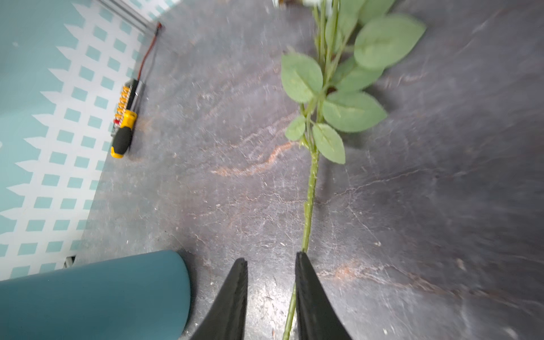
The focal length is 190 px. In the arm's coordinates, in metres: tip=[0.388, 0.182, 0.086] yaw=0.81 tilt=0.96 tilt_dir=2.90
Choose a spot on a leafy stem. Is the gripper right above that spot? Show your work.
Leafy stem: pixel (310, 191)
Where the gripper would land: (320, 259)
Error right in the picture ≈ 0.003 m
Error up in the picture ≈ 0.047 m
Picture right, in the arm's axes = (cos(yaw), sin(yaw)) = (cos(0.81), sin(0.81)) = (0.689, 0.724)
Picture up, in the arm's axes = (-sin(yaw), cos(yaw)) = (-0.724, 0.689)
Move = error right × picture right + error up × picture up = 0.003 × (0.689, 0.724) + 0.047 × (-0.724, 0.689) = (-0.032, 0.035) m
New position = tip + move = (0.388, 0.182) + (-0.032, 0.035) = (0.356, 0.217) m
Distance to move = √((-0.032)² + 0.035²) = 0.047 m
Lined up (within 0.02 m)? 0.047 ≥ 0.02, so no
